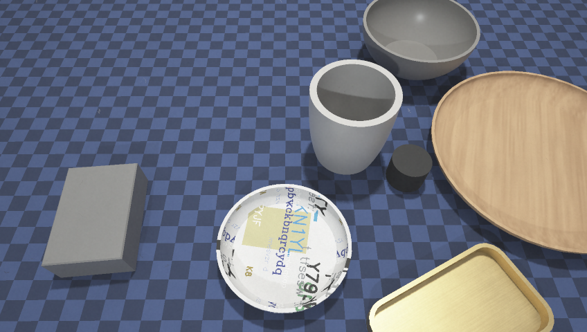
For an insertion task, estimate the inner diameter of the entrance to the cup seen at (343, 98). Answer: approximately 0.048 meters
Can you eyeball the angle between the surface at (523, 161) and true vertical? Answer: approximately 90°
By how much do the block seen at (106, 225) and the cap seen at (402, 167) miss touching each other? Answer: approximately 0.169 meters
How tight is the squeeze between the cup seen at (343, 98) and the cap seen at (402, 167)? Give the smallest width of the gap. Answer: approximately 0.008 meters
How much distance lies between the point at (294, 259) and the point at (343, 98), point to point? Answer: approximately 0.118 meters
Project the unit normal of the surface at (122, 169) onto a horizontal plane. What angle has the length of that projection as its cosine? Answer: approximately 90°
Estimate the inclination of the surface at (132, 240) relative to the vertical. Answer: approximately 0°
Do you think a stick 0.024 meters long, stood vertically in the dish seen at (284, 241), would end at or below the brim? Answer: nope
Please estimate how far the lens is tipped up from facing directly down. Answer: approximately 33°
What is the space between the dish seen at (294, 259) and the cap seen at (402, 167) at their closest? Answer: approximately 0.049 meters
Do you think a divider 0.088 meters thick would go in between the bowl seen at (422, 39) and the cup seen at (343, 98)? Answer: nope
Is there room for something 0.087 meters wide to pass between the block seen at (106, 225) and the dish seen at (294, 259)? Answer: nope
